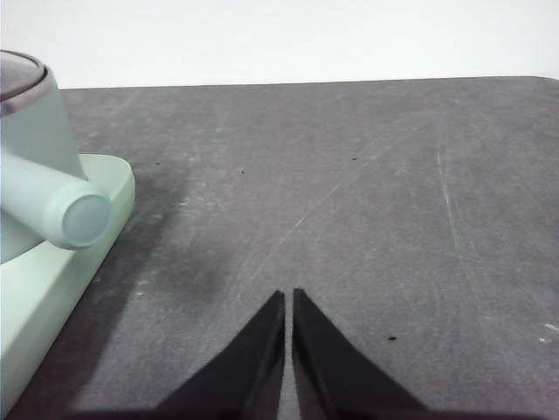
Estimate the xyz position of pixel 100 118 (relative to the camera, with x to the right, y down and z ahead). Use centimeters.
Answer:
(-26.4, -12.8, 56.3)

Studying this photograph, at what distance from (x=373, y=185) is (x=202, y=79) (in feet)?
1.362

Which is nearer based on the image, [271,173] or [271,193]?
[271,193]

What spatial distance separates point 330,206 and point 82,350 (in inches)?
8.85

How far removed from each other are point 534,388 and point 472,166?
256 mm

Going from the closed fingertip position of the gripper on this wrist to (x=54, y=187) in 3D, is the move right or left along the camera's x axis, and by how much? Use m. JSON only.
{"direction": "left", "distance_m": 0.101}

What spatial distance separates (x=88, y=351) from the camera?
0.244 m

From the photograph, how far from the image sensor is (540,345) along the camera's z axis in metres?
0.239

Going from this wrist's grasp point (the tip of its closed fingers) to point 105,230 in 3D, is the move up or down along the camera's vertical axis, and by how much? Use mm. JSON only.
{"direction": "up", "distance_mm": 19}

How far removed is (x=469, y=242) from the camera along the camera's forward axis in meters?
0.318

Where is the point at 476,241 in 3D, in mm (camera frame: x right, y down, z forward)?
(153, 27, 318)

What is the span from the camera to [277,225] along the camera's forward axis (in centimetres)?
34.5

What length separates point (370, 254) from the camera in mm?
311

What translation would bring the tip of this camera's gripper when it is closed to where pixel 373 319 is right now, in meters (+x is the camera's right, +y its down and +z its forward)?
(0.056, 0.043, 0.135)

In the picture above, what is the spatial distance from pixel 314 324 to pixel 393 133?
434 mm

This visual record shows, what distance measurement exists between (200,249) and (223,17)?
45.4 cm

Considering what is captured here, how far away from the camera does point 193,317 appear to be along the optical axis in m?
0.265

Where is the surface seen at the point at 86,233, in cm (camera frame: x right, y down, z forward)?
(-9.0, 1.1, 17.7)

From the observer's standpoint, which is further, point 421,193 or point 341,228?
point 421,193

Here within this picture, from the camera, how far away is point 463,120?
52.0 cm

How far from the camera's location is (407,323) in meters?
0.255

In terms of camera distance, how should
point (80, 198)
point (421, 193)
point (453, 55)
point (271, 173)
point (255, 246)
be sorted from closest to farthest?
point (80, 198) → point (255, 246) → point (421, 193) → point (271, 173) → point (453, 55)

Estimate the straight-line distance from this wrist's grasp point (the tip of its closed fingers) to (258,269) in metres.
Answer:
0.180

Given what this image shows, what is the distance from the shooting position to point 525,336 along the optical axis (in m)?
0.244

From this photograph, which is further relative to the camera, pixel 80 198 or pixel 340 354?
pixel 80 198

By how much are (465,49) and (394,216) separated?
1.424 feet

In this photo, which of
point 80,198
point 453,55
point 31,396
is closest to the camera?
point 80,198
